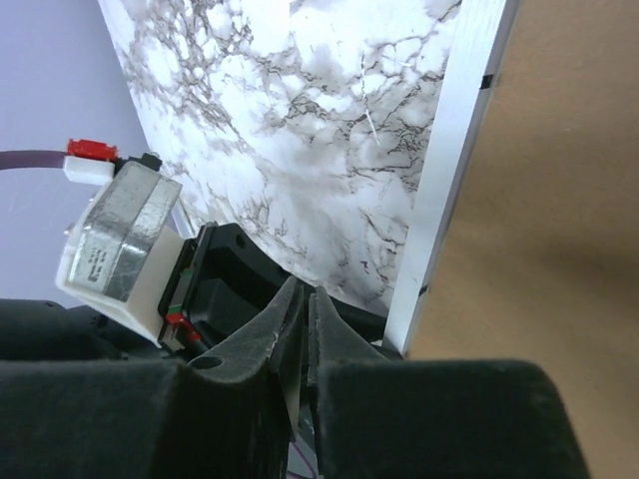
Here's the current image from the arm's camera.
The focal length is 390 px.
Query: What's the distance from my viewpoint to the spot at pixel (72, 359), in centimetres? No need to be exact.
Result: around 20 cm
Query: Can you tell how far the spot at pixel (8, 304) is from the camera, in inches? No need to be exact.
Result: around 7 in
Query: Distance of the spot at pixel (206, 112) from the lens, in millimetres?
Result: around 368 mm
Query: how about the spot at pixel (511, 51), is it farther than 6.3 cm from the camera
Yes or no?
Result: yes
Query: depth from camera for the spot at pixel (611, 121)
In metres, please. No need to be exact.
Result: around 0.10 m
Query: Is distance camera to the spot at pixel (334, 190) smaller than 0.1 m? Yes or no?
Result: no
